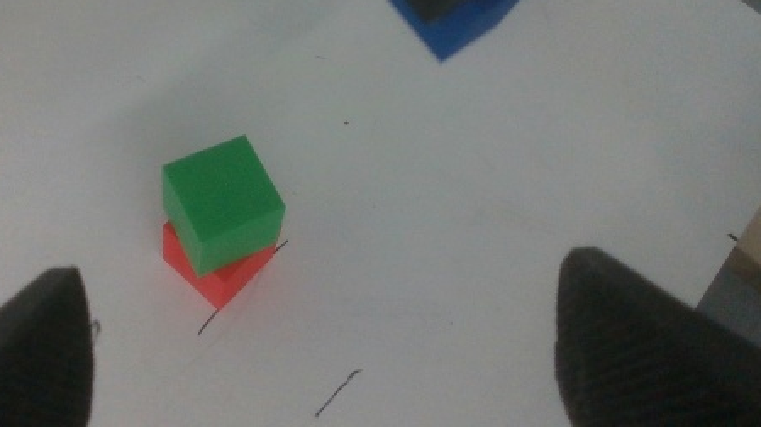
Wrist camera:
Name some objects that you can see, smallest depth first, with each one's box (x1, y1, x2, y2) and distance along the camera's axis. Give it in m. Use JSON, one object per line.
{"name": "green cube", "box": [163, 136, 285, 276], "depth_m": 0.405}
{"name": "red cube", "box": [163, 222, 275, 310], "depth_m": 0.459}

